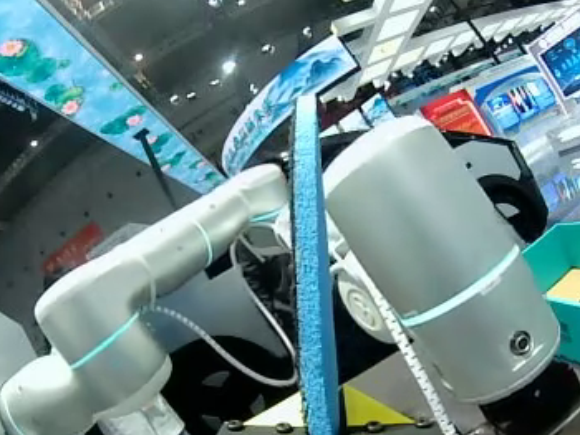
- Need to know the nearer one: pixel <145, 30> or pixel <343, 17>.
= pixel <145, 30>
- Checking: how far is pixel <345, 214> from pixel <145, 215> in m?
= 7.14
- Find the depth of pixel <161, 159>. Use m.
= 7.08
